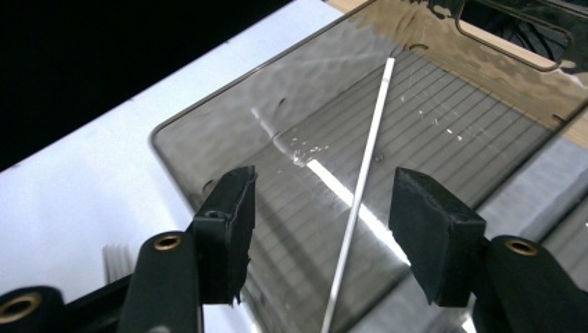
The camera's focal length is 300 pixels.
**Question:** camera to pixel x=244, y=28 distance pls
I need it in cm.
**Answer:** I'd estimate 36.2 centimetres.

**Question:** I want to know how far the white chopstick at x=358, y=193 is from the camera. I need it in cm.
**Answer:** It's about 22.9 centimetres away.

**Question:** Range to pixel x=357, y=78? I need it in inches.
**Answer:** Its depth is about 11.1 inches.

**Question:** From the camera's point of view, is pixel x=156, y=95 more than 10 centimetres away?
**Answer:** yep

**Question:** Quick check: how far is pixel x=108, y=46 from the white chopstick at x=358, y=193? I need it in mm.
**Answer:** ~314 millimetres

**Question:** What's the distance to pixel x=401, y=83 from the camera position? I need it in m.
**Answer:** About 0.278 metres.

